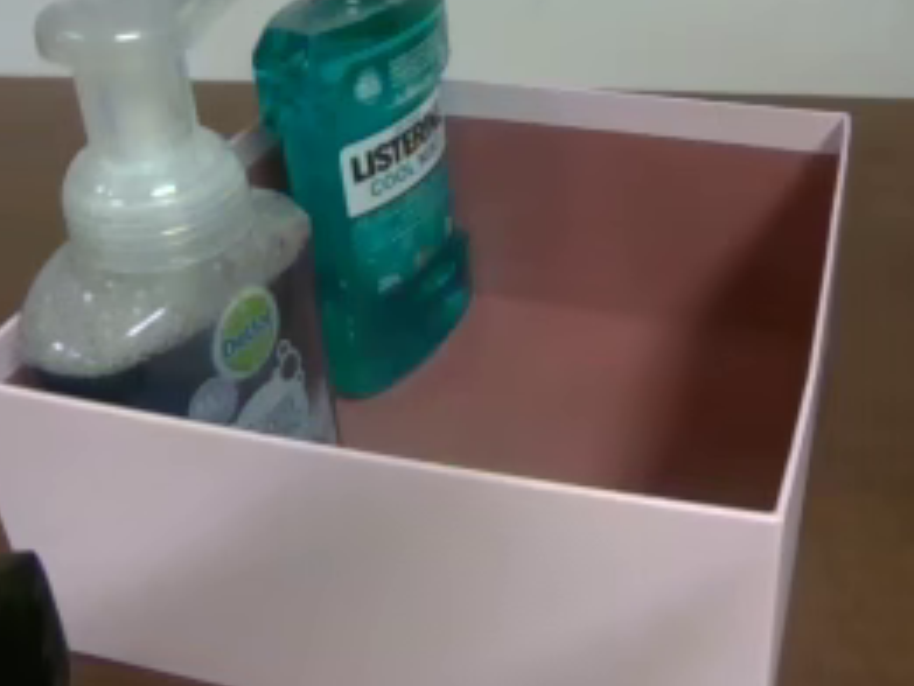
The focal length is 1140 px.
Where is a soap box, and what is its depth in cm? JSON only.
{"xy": [488, 575], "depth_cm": 24.2}
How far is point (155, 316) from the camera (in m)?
0.26
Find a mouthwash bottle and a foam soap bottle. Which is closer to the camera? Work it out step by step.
Mouthwash bottle: at (348, 61), depth: about 33.6 cm
Foam soap bottle: at (169, 327), depth: about 26.4 cm
Comparison: 26.4 < 33.6
Answer: foam soap bottle
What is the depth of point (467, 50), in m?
0.64
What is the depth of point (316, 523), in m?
0.25
